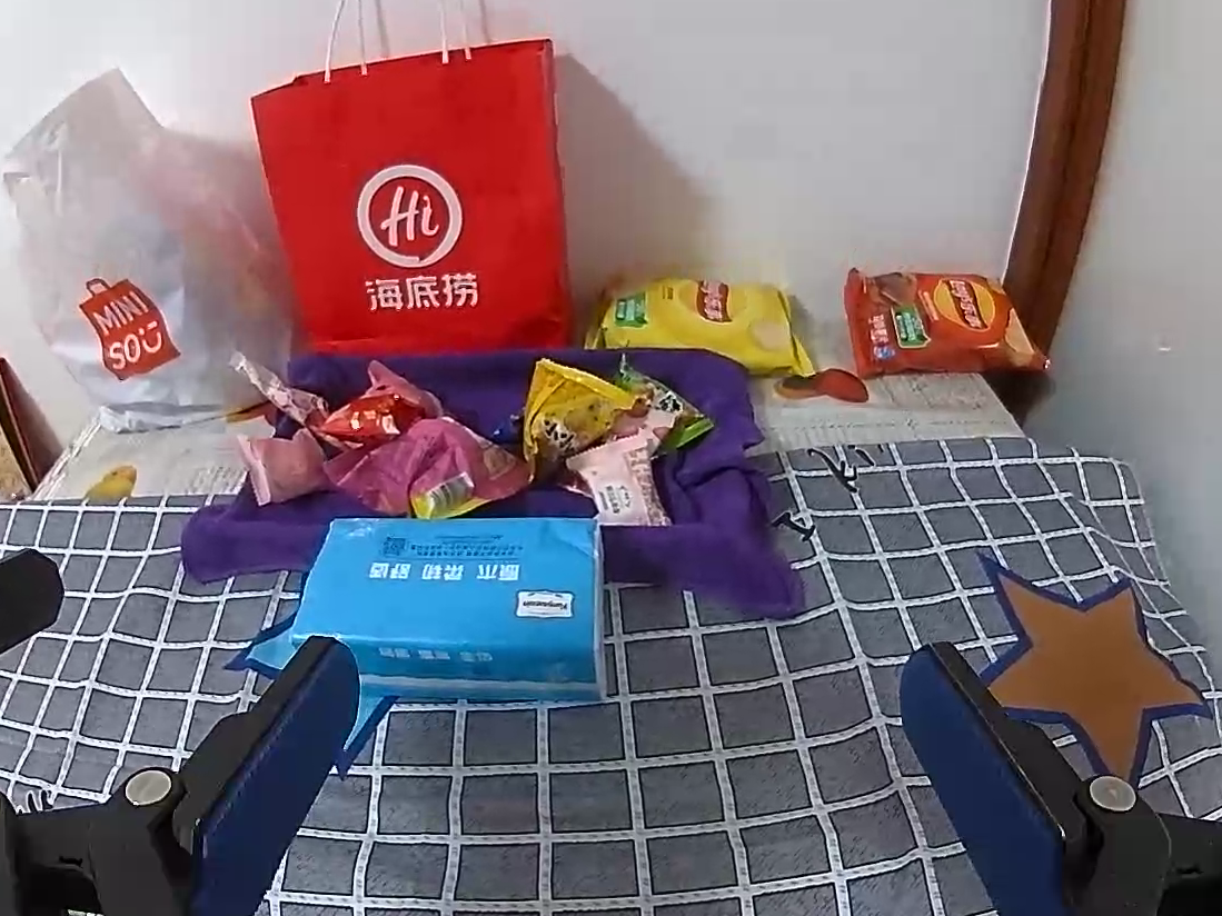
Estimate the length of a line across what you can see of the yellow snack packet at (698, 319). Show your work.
True span: about 16.4 cm
Endpoints: (606, 305), (795, 334)
Apparent span = sqrt((795 - 606)^2 + (334 - 305)^2) = 191 px
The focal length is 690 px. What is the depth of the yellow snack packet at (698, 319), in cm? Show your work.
Distance from the camera = focal length * true span / apparent span = 690 * 16.4 / 191 = 59.2 cm
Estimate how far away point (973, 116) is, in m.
0.530
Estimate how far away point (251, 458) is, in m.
0.412
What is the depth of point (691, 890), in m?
0.250
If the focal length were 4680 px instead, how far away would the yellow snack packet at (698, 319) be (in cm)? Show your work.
Distance from the camera = focal length * true span / apparent span = 4680 * 16.4 / 191 = 401.8 cm
